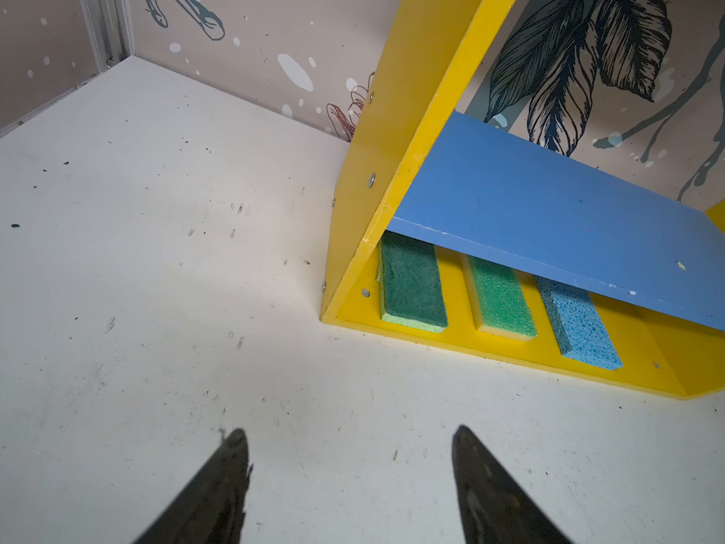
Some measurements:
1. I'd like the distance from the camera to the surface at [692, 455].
0.382 m.
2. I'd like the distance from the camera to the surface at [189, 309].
0.262 m.
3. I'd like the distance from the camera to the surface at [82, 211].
0.274 m.
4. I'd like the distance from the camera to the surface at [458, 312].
0.358 m.
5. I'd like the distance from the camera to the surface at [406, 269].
0.340 m.
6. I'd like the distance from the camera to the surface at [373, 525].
0.226 m.
